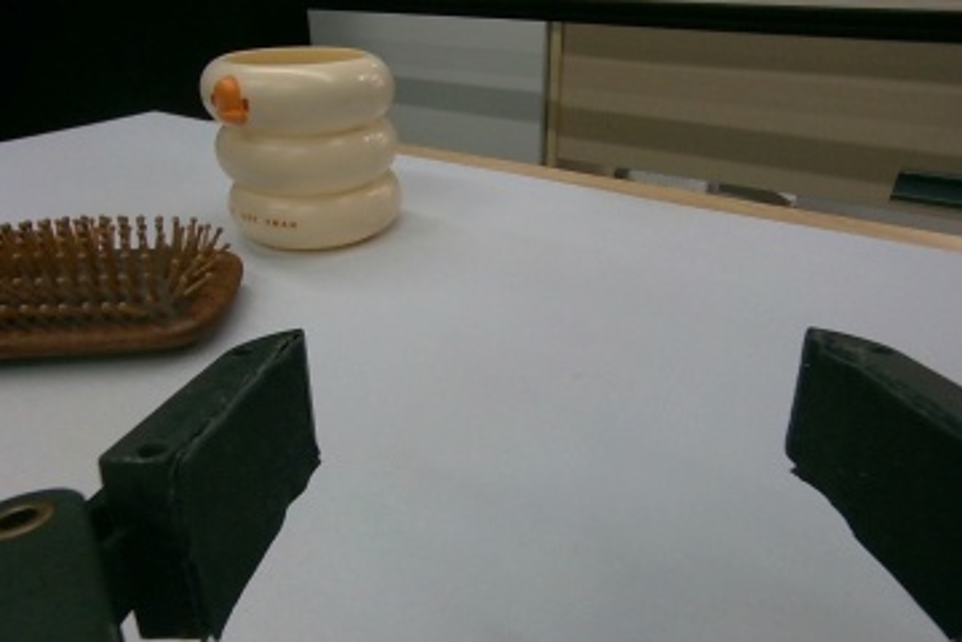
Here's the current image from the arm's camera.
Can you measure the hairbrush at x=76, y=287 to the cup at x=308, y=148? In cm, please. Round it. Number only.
12
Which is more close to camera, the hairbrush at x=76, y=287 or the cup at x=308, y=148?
hairbrush
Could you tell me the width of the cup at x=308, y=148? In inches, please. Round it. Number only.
4
